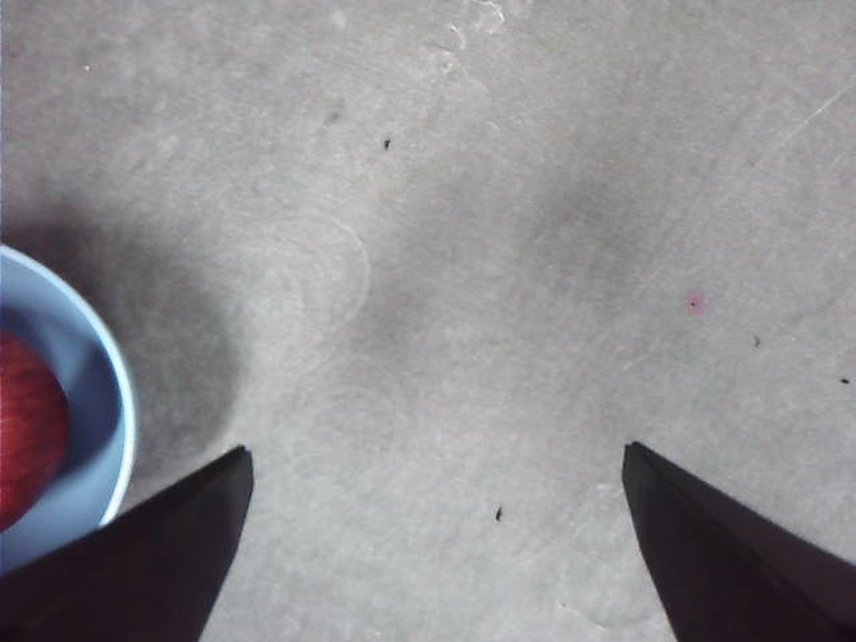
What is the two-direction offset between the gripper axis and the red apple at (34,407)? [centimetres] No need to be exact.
Shift 12 centimetres left and 2 centimetres down.

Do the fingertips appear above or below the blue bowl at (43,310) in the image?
The fingertips appear below the blue bowl at (43,310) in the image.

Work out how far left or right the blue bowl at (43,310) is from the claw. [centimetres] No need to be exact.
14 centimetres left.

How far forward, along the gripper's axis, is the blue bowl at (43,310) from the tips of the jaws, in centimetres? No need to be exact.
Estimated 9 centimetres.

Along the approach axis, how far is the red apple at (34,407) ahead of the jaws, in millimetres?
Around 60 millimetres forward.

